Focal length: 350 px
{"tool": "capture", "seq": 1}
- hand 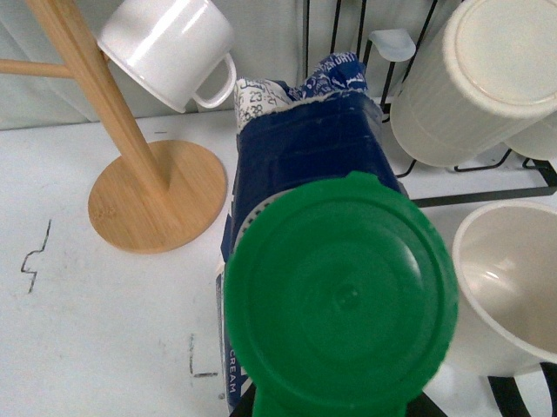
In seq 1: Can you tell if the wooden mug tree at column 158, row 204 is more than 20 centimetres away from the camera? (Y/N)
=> Y
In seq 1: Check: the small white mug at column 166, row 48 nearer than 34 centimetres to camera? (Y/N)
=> Y
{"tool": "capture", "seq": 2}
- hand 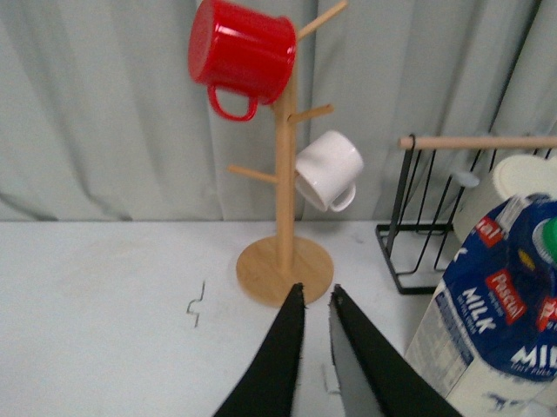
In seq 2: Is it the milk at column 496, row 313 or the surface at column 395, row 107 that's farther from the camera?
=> the surface at column 395, row 107
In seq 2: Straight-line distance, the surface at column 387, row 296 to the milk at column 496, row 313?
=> about 19.5 centimetres
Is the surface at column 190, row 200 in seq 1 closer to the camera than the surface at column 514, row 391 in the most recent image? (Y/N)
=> N
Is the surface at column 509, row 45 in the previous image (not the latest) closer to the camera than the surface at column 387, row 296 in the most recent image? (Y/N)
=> Y
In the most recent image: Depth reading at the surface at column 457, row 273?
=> about 27.3 centimetres
